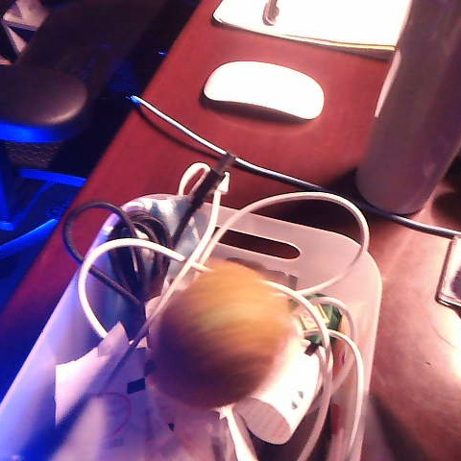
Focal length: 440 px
(1) Which side is the kiwi on compared to the translucent box at (364, 318) in the image, right or left? Answer in JSON.
Solution: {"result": "left"}
(2) Quick check: is the kiwi more than 2cm wide? Answer in JSON.
Solution: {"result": true}
